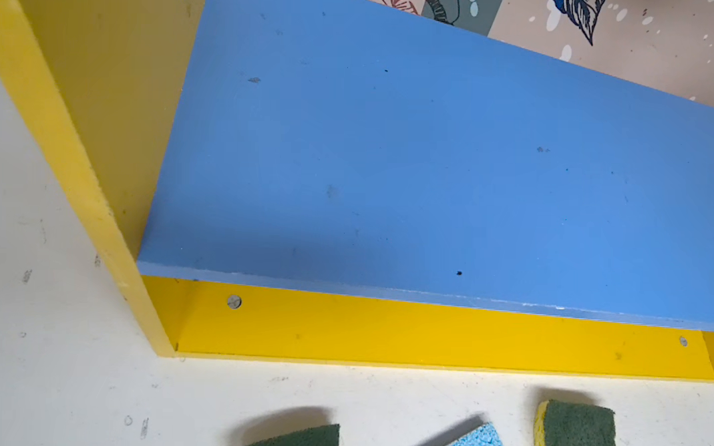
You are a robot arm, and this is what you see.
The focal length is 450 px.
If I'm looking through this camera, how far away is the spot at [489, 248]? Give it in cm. approximately 24.8 centimeters
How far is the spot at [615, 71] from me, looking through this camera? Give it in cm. approximately 59.0 centimeters
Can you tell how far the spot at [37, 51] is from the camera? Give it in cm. approximately 11.6 centimeters
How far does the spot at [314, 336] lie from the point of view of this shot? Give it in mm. approximately 340 millimeters
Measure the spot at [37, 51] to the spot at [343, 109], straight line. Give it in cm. approximately 17.1 centimeters
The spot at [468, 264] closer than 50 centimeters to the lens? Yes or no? yes
